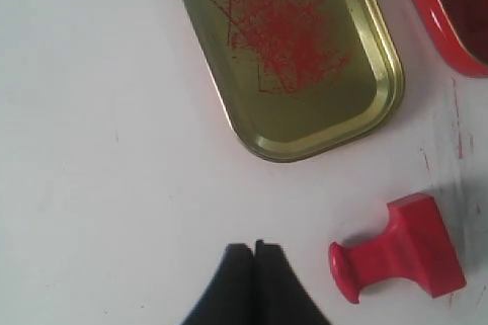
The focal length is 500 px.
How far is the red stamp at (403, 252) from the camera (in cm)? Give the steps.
Physical span ~ 5.3 cm
Edge pixels: (334, 279), (449, 236)
Span in the image = sqrt((449 - 334)**2 + (279 - 236)**2) = 123 px
Depth = focal length * physical span / span in the image = 500 * 5.3 / 123 = 21.5 cm
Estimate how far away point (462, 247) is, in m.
0.24
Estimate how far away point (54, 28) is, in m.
0.23
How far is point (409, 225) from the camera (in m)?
0.22
